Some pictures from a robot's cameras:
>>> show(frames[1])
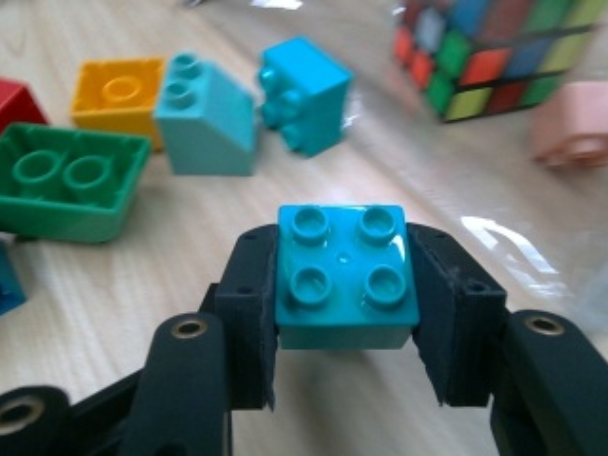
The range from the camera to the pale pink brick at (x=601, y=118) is 14.2 cm.
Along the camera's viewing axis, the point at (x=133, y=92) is 15.9 cm out.
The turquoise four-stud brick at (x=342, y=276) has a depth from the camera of 8.8 cm.
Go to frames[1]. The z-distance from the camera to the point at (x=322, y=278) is 8.5 cm.
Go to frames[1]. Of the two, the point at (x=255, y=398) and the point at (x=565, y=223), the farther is the point at (x=565, y=223).
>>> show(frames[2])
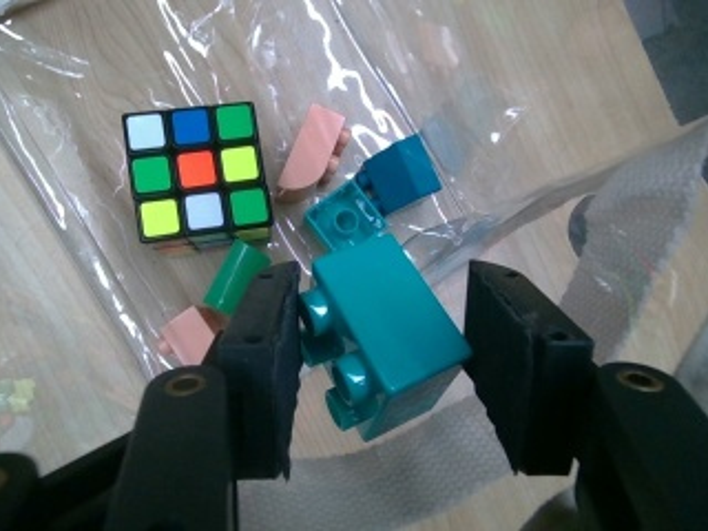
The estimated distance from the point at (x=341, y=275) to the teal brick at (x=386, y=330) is 1.5 cm.
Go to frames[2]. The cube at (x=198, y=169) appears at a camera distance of 20.2 cm.
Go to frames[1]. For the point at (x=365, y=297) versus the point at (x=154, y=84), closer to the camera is the point at (x=365, y=297).
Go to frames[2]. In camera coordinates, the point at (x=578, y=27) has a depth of 31.3 cm.
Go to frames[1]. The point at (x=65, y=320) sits 12.5 cm from the camera.
